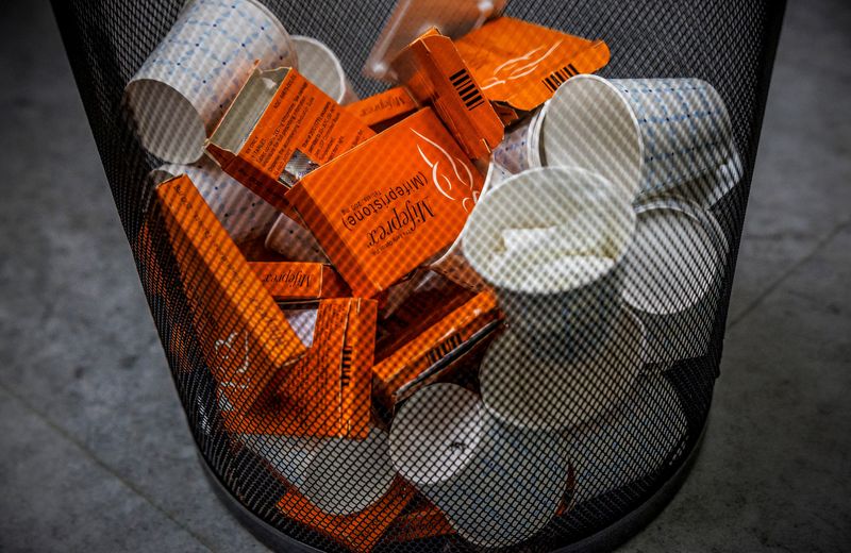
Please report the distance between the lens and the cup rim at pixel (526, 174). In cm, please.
Roughly 48.8 centimetres

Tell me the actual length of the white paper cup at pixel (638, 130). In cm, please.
Roughly 7.5 centimetres

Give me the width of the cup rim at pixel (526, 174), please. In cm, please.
Roughly 6.4 centimetres

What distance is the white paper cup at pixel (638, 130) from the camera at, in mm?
Roughly 494 millimetres

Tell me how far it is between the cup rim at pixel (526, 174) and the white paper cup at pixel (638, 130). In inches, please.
Roughly 1.9 inches

